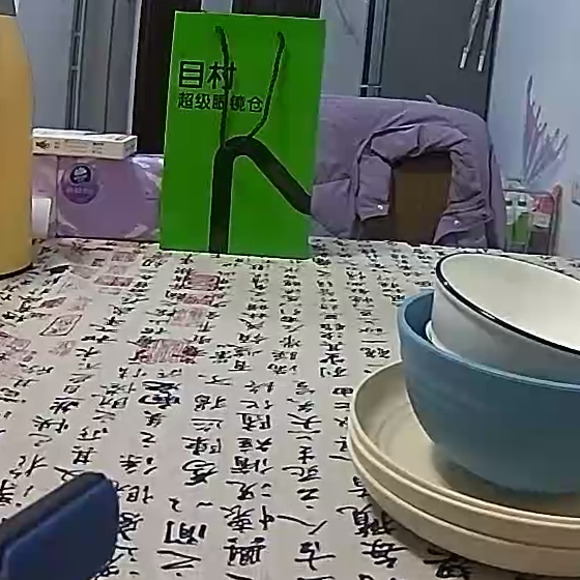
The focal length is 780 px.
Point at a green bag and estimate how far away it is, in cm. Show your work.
Position in the image: (241, 120)
Opposite edges: (166, 129), (315, 139)
Size in the image = sqrt((315 - 166)^2 + (139 - 129)^2) = 149 px
True size ≈ 16.9 cm
Distance from the camera = focal length * true size / size in the image = 780 * 16.9 / 149 = 88.5 cm
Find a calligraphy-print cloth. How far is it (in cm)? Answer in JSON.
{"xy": [195, 377], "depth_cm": 50.3}
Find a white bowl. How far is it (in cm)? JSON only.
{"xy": [569, 312], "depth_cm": 37.7}
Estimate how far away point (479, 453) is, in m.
0.321
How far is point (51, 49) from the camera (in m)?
3.188
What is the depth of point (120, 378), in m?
0.485
